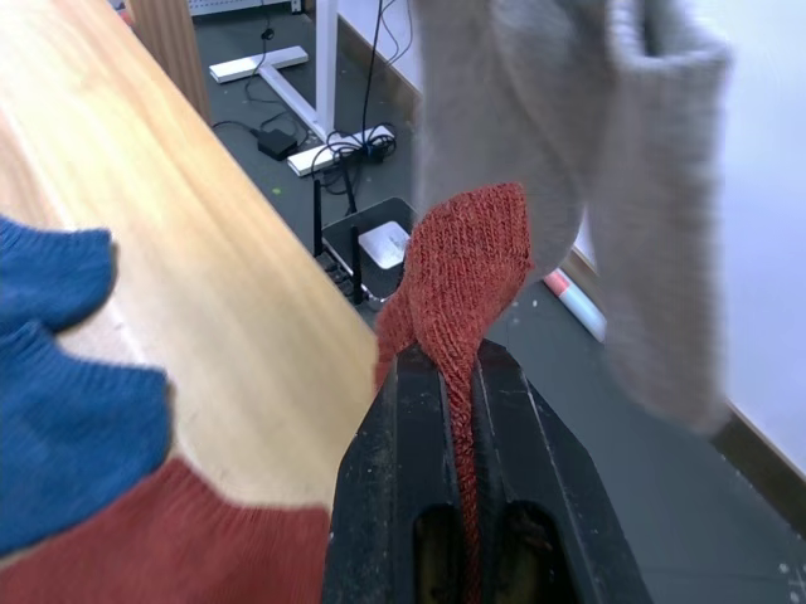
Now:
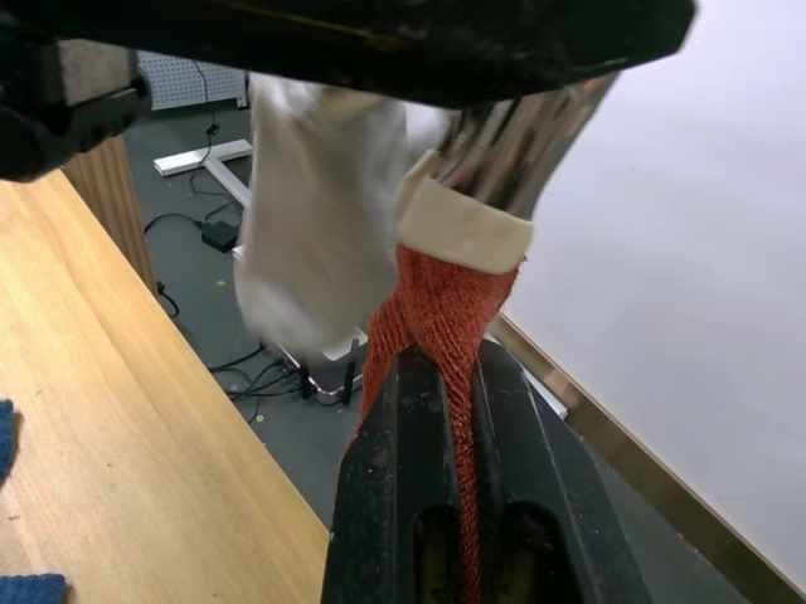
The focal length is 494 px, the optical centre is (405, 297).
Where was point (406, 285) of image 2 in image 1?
on the gripper
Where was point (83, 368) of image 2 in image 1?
[168, 210]
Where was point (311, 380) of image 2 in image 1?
[363, 287]
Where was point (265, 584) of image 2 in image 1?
[338, 398]
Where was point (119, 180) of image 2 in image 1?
[187, 56]
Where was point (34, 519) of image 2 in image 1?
[137, 328]
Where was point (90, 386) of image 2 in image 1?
[175, 226]
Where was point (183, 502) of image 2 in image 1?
[263, 327]
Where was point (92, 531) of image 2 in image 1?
[185, 342]
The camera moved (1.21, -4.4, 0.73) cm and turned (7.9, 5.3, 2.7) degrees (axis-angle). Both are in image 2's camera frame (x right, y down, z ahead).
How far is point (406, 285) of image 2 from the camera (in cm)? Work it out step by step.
In image 1: it moves with the camera, so can't triangulate
Estimated depth ≈ 8.0 cm
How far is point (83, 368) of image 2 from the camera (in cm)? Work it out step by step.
In image 1: (168, 210)
Lens distortion: small
Corrected for the turn = (168, 210) rotated by (-7.9, -5.3, -2.7) degrees = (110, 289)
Shift in y = 289 - 368 = -79 px
Pixels from centre = 289 - 297 = -8 px
Depth = (focal length × move down - pixels from centre × move ahead) / shift = (494 × (-4.4) - (-8) × 0.73) / (-79) = (-2173.6 - (-5.84)) / (-79) = -2167.76 / (-79) = 27.4 cm
